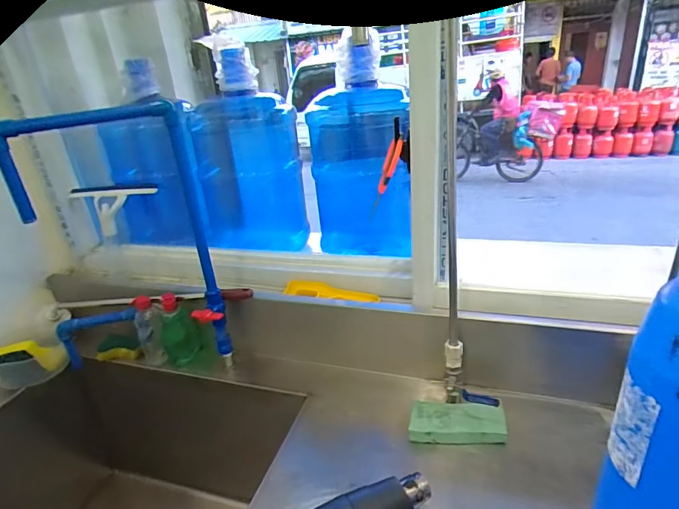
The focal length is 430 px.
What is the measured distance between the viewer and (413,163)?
701 millimetres

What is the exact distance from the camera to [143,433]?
46.55 inches

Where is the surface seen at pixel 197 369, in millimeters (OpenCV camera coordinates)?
(-322, 261, 972)

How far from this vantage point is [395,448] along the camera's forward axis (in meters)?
0.71

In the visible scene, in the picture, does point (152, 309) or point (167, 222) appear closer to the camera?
point (152, 309)

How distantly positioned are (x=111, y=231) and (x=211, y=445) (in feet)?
2.45

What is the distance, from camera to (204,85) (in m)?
1.28

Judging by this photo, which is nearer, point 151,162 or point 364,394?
point 364,394

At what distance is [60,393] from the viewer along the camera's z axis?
93.8 cm

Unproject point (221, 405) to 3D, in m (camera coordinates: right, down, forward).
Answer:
(-0.375, 0.482, 1.361)

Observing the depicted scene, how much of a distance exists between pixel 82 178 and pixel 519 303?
3.434ft

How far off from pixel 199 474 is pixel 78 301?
0.66 m

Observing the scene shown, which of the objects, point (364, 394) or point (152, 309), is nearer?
point (364, 394)

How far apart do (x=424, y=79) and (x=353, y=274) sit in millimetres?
404

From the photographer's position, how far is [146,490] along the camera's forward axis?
3.926 feet

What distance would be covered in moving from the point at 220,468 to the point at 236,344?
691 millimetres

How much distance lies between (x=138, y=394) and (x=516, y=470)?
95.0 centimetres

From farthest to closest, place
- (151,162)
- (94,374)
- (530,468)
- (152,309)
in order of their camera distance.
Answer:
(151,162) > (94,374) > (152,309) > (530,468)

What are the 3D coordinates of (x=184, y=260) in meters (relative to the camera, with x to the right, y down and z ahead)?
(-0.410, 0.017, 1.130)

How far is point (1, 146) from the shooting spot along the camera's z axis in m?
0.59

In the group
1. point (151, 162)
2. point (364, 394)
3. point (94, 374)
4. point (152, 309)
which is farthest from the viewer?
point (151, 162)

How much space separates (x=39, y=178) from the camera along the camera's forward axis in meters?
0.97

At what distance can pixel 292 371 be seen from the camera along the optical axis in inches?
35.46
